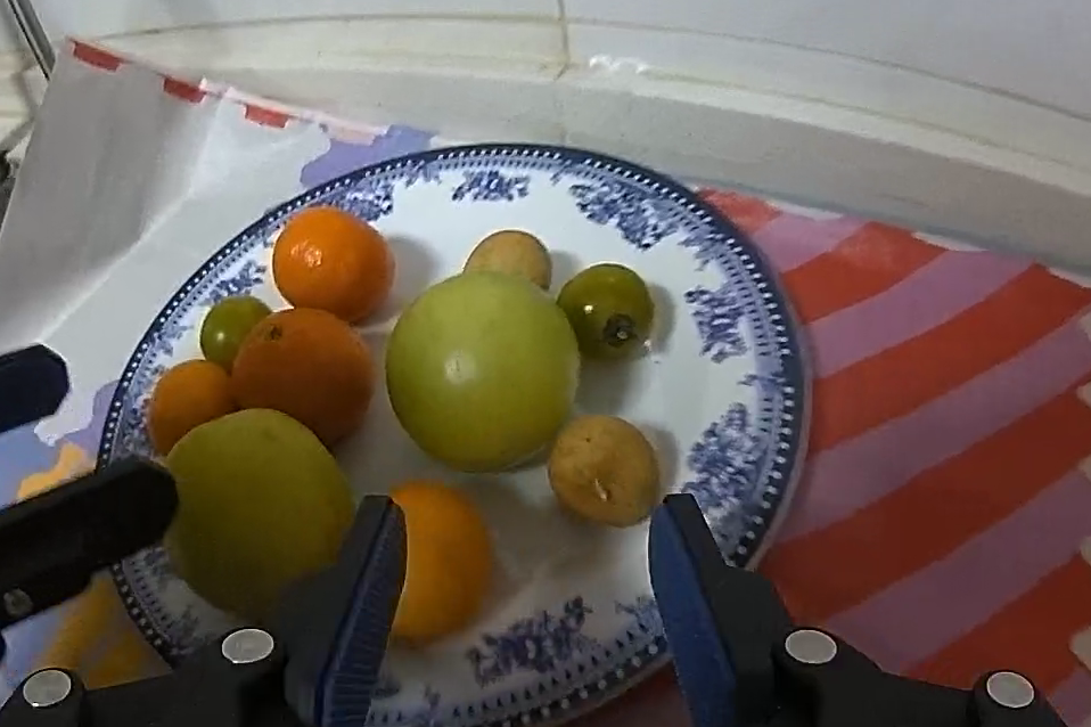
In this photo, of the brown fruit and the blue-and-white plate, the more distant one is the blue-and-white plate.
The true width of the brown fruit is 2.7 cm.
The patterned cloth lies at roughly 17.4 cm from the camera.
